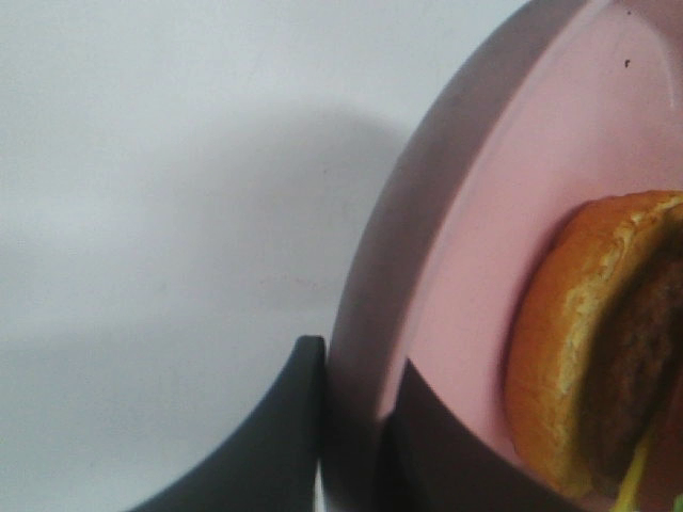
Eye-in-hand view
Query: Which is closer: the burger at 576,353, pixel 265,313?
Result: burger at 576,353
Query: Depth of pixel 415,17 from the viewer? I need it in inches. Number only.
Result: 11.4
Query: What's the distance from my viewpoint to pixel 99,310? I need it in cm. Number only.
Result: 21.2
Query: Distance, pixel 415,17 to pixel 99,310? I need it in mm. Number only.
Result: 216
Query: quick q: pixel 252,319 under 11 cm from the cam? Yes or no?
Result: No.
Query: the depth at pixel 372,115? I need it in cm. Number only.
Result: 28.6
